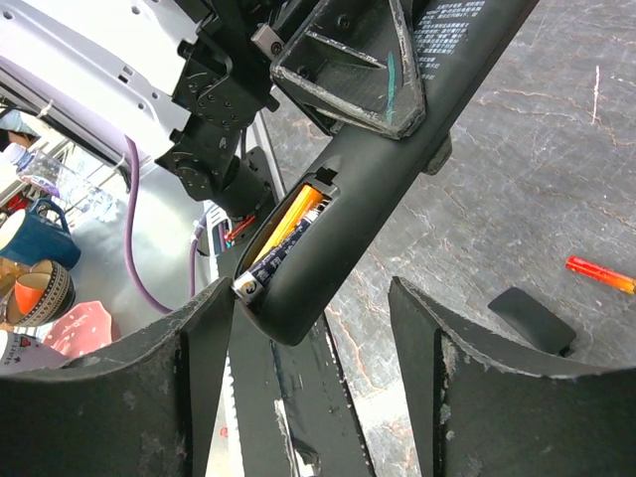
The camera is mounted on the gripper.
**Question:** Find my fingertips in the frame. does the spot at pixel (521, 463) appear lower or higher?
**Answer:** The spot at pixel (521, 463) is lower in the frame.

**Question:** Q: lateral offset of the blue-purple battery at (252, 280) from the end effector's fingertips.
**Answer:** The lateral shift required before the jaws line up with the blue-purple battery at (252, 280) is 2.2cm to the left.

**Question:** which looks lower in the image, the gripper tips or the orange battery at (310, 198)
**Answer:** In the image, the gripper tips appear lower than the orange battery at (310, 198).

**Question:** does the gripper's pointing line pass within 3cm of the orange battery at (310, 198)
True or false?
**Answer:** True.

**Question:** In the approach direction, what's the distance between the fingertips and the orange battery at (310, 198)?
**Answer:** Measured along the approach axis, the fingertips are short of the orange battery at (310, 198) by 2.8cm.

